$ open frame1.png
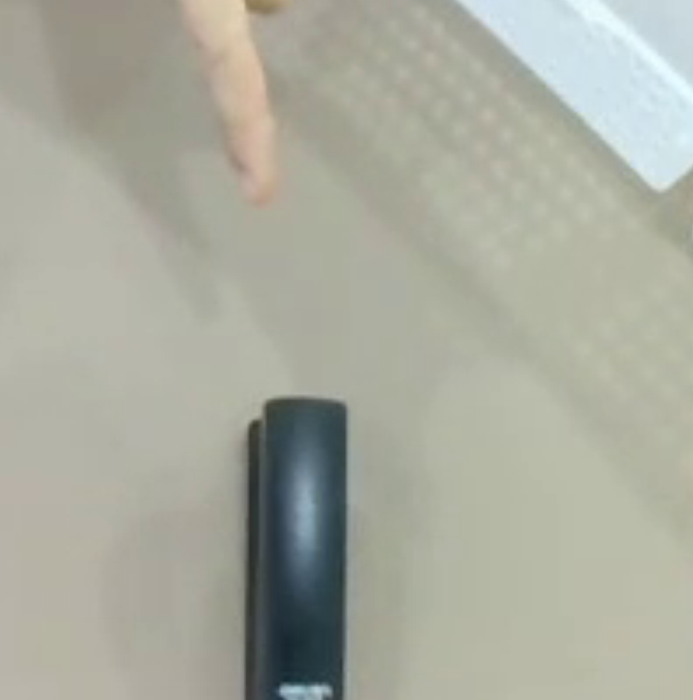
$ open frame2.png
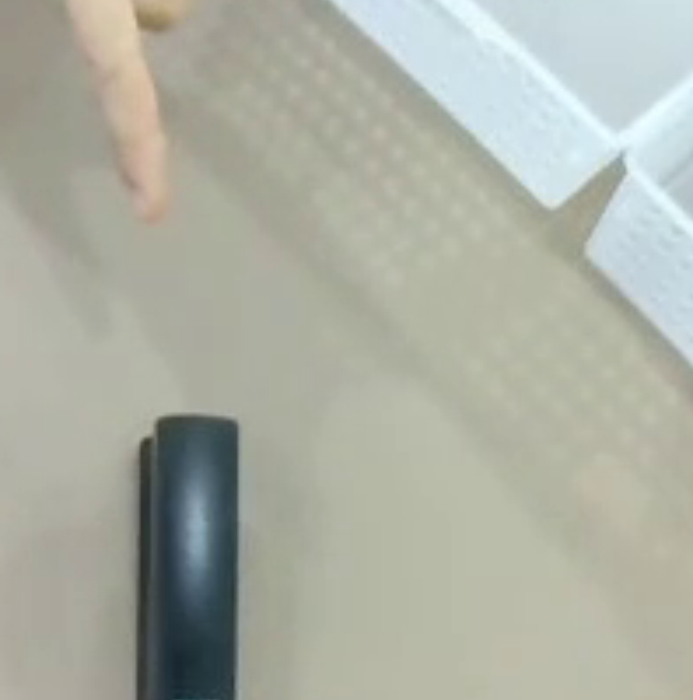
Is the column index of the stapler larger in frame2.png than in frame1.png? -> no
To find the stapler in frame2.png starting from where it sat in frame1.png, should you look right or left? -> left
